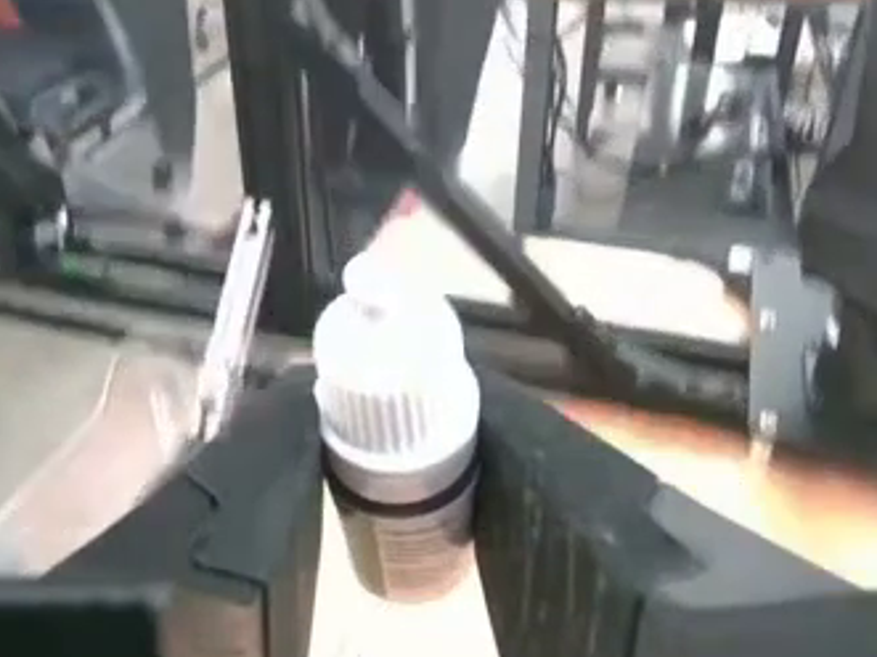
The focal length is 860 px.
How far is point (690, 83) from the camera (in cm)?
268.4
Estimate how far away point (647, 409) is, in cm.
52.5
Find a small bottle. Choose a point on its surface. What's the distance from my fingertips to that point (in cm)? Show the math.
Where the fingertips would meet: at (397, 425), depth ≈ 10.9 cm
Small bottle: at (396, 377), depth ≈ 8.4 cm
Ahead = object depth − fingertip depth = 8.4 − 10.9 = -2.5 cm
Right of the fingertips ≈ -0.2 cm
Down from the fingertips ≈ -0.9 cm
Straight-line distance = √(ahead² + right² + down²) = √((-2.5)² + (-0.2)² + (-0.9)²) = 2.7 cm
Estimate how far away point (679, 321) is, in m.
0.60
